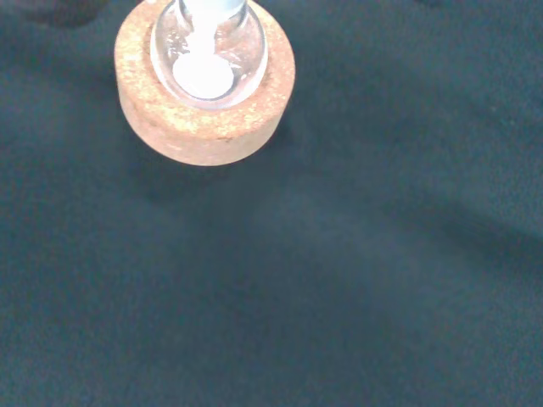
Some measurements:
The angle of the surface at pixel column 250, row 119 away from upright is 87 deg.
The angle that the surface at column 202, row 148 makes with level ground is 89 deg.
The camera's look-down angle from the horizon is 67 deg.
